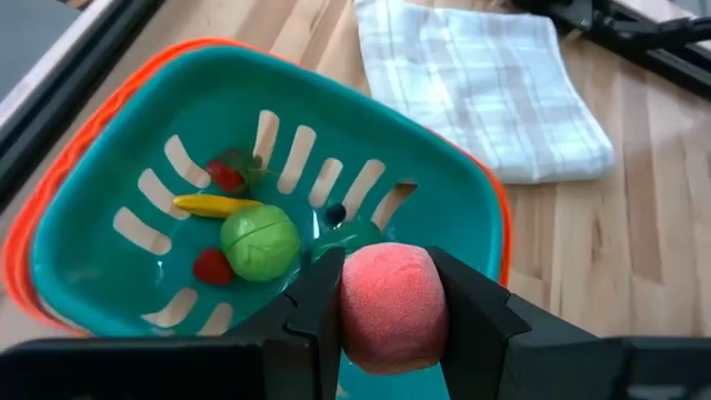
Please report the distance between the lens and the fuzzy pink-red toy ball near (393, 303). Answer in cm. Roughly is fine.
It's about 8 cm away.
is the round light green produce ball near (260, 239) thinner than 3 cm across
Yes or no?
No
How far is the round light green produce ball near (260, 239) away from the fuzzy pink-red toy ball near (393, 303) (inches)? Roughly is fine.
They're about 6 in apart.
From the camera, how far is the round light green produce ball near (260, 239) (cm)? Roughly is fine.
The camera is 22 cm from the round light green produce ball near (260, 239).
